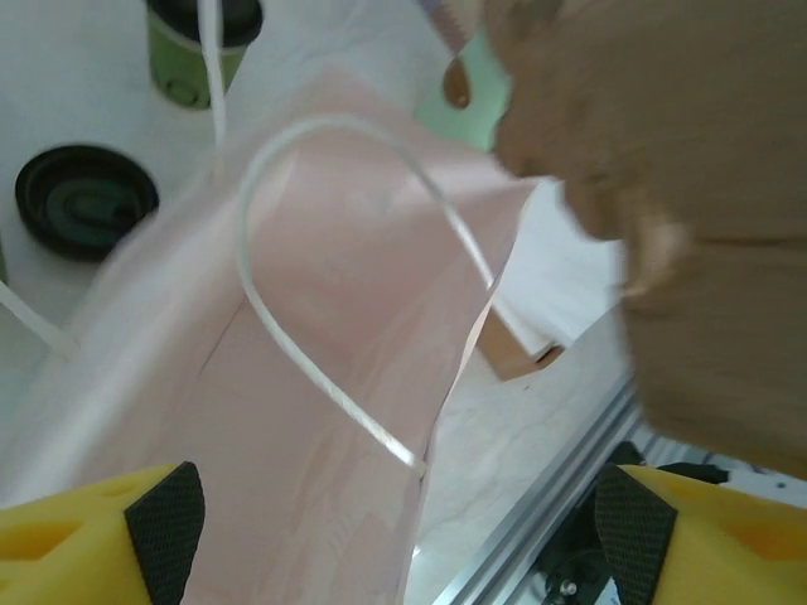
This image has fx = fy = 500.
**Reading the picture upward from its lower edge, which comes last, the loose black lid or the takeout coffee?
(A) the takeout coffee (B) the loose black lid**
A

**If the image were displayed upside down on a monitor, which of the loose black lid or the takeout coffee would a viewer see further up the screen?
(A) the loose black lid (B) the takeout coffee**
A

